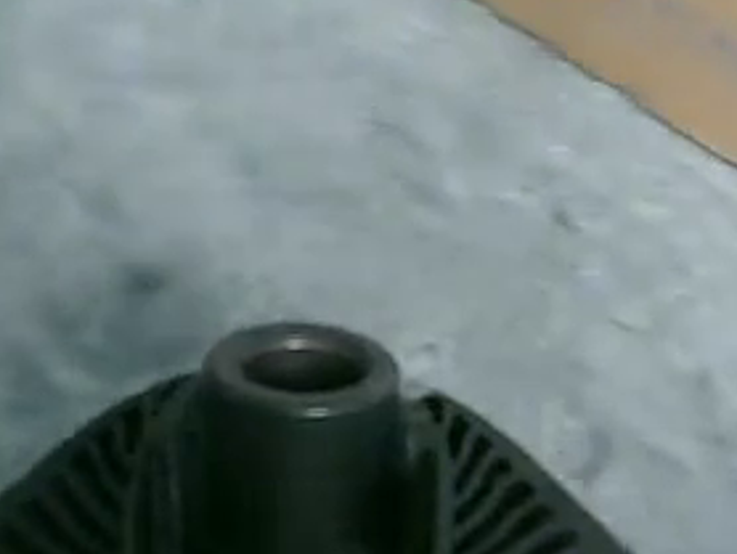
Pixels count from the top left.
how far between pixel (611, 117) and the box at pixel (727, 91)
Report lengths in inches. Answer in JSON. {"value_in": 1.1}
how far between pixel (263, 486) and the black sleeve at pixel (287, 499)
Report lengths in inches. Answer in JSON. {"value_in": 0.1}
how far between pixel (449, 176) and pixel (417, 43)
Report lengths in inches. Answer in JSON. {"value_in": 1.5}
